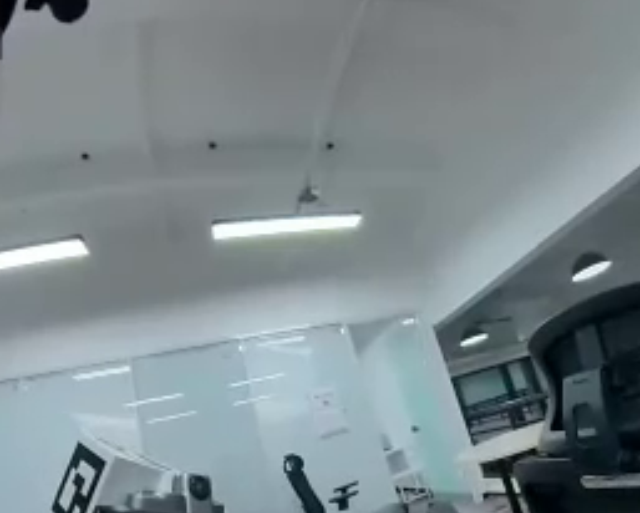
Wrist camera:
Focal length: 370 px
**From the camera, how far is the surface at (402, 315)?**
4.43 meters

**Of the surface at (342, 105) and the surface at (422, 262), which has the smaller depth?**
The surface at (342, 105)

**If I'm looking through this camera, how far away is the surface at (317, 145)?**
3.55 meters

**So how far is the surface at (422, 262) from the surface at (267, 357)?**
2.26 meters

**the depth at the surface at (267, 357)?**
3.80 meters

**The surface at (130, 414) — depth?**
3.26 meters

